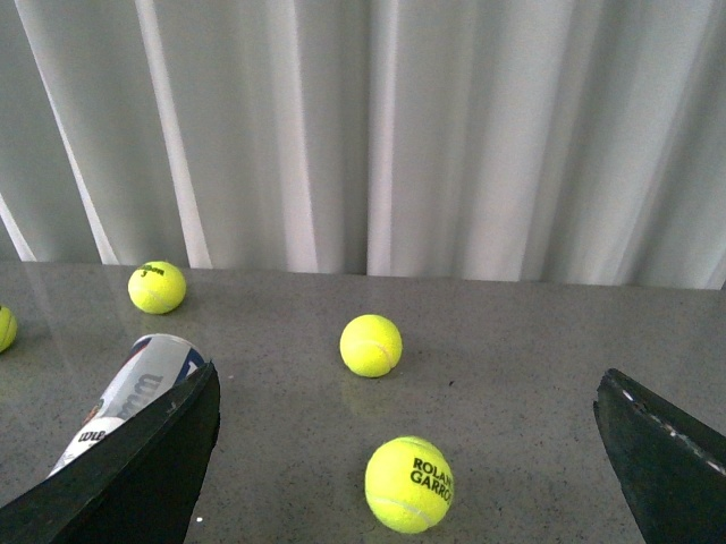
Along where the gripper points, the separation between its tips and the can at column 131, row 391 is 7.6 in.
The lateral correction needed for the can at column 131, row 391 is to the left.
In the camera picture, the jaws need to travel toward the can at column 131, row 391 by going down.
